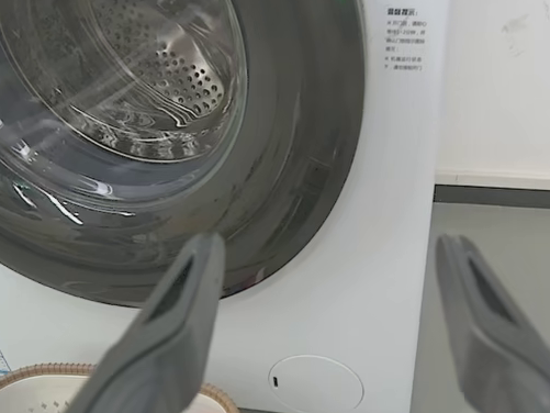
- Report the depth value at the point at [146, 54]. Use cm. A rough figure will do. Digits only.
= 51
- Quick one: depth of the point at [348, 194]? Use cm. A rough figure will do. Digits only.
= 49
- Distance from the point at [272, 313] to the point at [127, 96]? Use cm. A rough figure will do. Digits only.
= 27
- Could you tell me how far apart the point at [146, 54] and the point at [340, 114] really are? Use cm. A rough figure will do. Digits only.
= 21
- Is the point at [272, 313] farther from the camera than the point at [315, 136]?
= Yes
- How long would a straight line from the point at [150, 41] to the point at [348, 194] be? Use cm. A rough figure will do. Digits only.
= 22
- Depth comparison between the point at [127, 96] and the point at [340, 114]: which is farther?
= point at [127, 96]
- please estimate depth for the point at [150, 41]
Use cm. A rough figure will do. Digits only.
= 50
